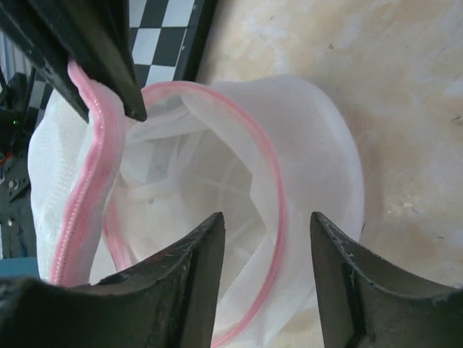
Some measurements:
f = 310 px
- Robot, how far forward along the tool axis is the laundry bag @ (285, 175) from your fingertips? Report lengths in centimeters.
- 4.3 cm
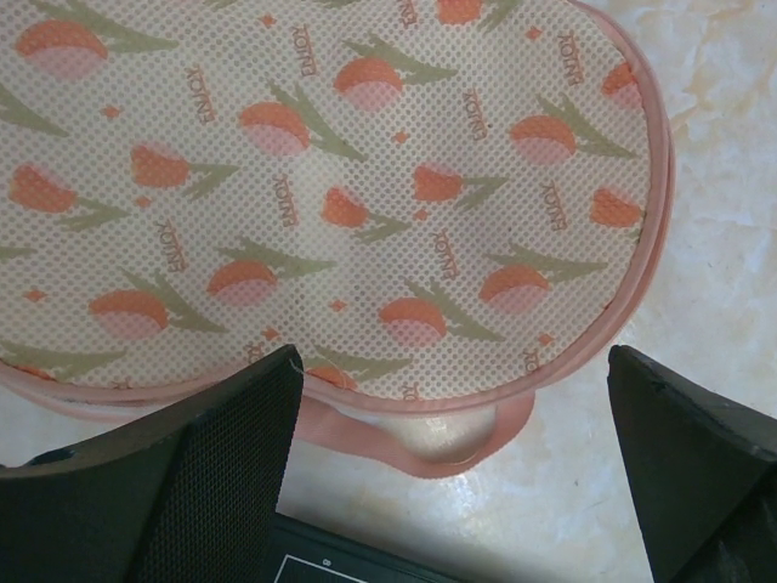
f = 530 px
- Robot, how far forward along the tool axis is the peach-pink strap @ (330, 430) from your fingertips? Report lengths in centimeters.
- 2.6 cm
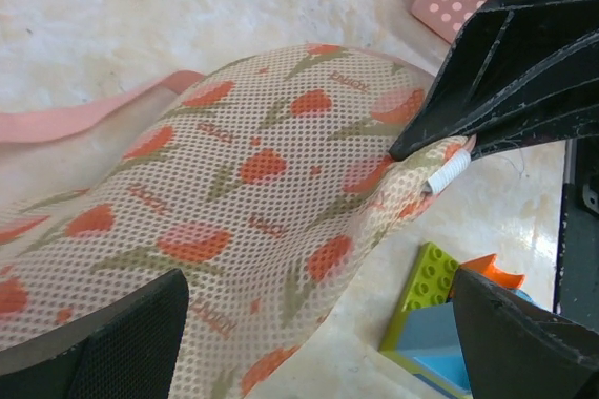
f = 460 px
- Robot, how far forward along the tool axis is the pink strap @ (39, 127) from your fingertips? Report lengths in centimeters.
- 13.4 cm
